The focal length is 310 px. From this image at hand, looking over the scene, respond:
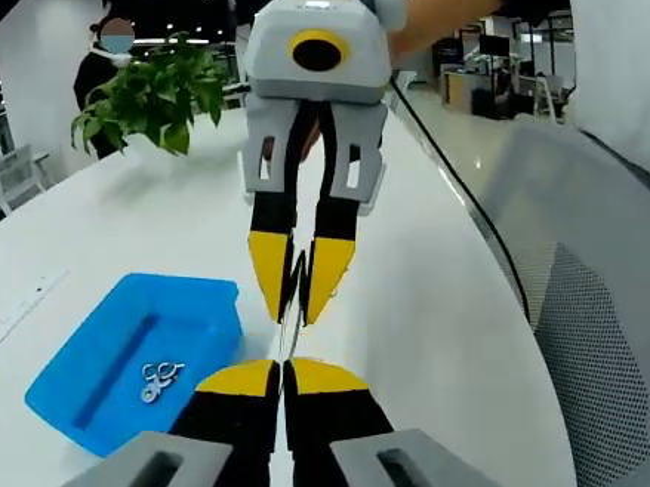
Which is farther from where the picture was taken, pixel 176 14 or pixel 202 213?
pixel 176 14

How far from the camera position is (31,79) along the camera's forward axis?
1.617 meters

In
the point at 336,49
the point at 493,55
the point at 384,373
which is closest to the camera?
the point at 336,49

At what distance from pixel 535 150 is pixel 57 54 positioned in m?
3.570

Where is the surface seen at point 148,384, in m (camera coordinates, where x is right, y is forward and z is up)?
(-0.138, 0.207, -0.119)

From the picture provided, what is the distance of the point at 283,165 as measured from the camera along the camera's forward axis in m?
0.165

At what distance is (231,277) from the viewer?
33.4cm

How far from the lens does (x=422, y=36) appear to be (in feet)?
0.716

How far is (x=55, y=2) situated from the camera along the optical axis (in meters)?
1.457

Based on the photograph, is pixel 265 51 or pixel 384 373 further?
pixel 384 373

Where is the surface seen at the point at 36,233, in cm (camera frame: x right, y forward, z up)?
(-62.5, 46.6, 0.8)

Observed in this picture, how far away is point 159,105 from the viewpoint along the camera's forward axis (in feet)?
1.786

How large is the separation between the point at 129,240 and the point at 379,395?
16.62 inches

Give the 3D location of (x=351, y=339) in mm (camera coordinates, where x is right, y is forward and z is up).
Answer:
(24, 255, -81)

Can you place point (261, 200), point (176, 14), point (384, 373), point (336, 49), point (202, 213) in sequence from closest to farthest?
point (336, 49) → point (261, 200) → point (384, 373) → point (202, 213) → point (176, 14)

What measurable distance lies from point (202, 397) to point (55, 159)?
3.280 metres

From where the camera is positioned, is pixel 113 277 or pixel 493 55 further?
pixel 493 55

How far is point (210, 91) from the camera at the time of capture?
0.600 metres

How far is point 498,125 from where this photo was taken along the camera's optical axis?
4.447m

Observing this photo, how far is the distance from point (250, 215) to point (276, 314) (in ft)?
1.080

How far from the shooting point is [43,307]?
27.7 centimetres

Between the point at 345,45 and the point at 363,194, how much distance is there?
0.077 metres

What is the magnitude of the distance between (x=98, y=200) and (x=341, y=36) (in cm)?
72.3
